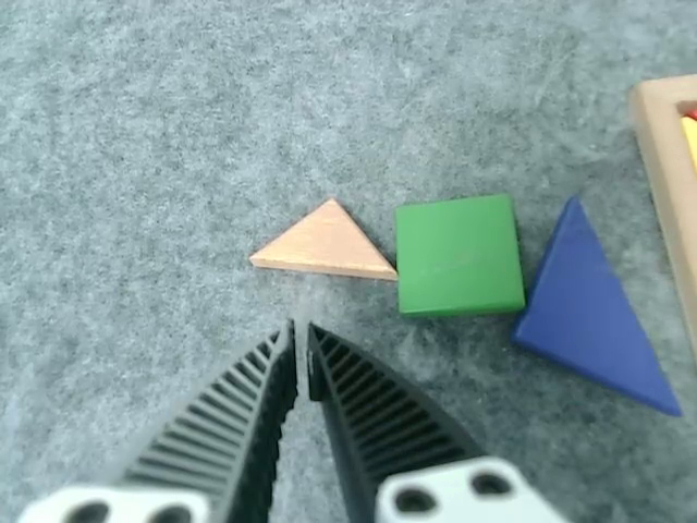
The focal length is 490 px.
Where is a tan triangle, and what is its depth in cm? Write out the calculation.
Pixel: (325, 243)
Opposite edges: (322, 273), (330, 198)
Size in pixels = sqrt((330 - 322)^2 + (273 - 198)^2) = 75 px
True size ≈ 2.7 cm
Distance = focal length * true size / size in pixels = 490 * 2.7 / 75 = 17.6 cm
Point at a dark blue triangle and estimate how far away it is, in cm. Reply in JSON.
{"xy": [595, 316], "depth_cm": 14.8}
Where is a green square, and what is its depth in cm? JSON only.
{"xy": [460, 254], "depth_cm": 15.3}
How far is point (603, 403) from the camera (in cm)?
15.4
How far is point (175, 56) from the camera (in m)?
0.207
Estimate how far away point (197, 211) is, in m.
0.189
